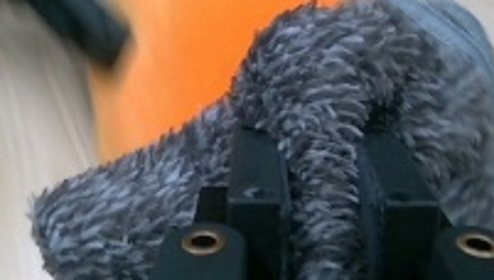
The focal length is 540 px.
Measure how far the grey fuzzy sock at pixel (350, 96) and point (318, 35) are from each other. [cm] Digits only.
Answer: 1.2
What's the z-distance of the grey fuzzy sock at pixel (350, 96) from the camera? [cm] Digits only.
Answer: 8.8
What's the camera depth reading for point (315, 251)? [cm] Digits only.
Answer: 8.1
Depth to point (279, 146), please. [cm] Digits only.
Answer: 8.7
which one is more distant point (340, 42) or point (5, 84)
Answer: point (5, 84)
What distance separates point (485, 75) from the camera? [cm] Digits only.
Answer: 9.5
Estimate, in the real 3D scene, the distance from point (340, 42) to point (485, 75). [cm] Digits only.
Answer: 2.8
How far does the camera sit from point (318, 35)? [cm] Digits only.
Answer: 9.1
